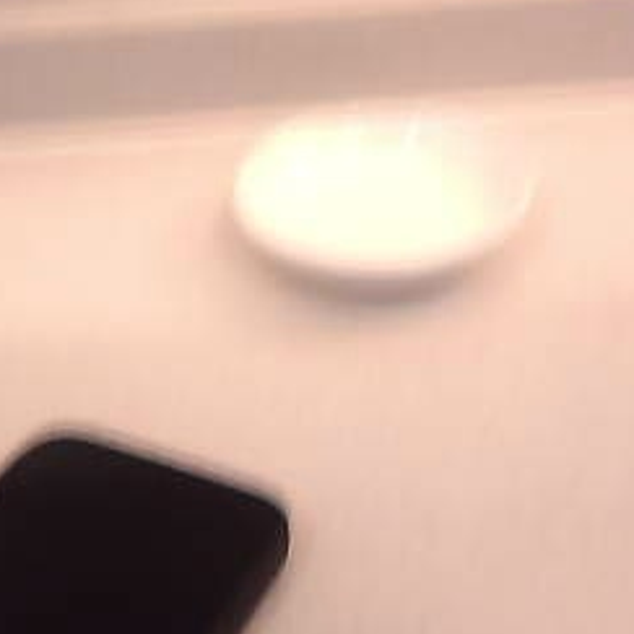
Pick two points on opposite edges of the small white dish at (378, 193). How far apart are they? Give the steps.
Actual size ≈ 10.4 cm
Opposite edges: (229, 203), (528, 203)
Apparent size = 528 - 229 = 299 px
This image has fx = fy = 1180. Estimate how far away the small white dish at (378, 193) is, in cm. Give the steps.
Depth = focal length * actual size / apparent size = 1180 * 10.4 / 299 = 41.0 cm
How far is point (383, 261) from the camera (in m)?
0.403
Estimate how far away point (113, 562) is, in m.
0.290
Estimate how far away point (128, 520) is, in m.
0.302
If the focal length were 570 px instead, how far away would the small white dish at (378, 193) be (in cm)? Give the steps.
Depth = focal length * actual size / apparent size = 570 * 10.4 / 299 = 19.8 cm
